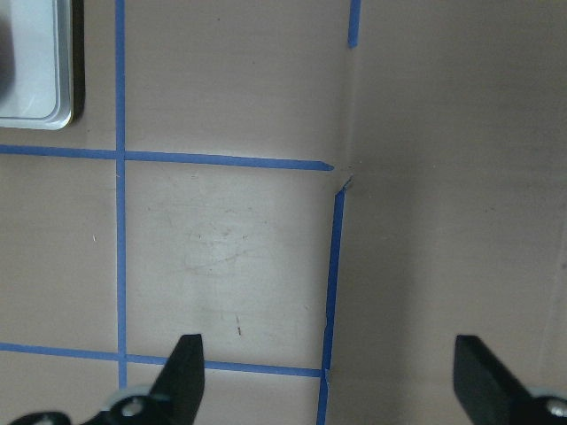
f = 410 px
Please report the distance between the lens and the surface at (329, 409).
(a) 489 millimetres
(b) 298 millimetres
(a)
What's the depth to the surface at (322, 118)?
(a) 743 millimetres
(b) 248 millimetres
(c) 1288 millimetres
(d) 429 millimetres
(d)
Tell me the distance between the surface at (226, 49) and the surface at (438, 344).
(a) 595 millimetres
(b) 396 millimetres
(b)
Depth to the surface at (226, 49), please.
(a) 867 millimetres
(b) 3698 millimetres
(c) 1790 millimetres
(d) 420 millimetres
(d)
